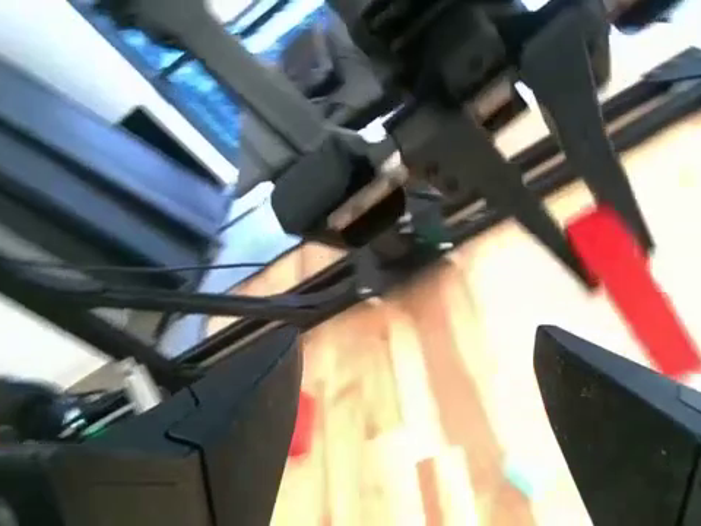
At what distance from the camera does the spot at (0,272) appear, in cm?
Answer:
It's 53.0 cm away.
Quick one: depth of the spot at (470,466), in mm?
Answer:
375 mm or so.
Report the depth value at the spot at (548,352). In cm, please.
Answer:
Looks like 9.5 cm.
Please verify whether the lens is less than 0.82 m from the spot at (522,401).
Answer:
Yes.
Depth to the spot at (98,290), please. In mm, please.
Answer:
About 561 mm.
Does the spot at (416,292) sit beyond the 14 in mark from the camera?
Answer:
Yes.
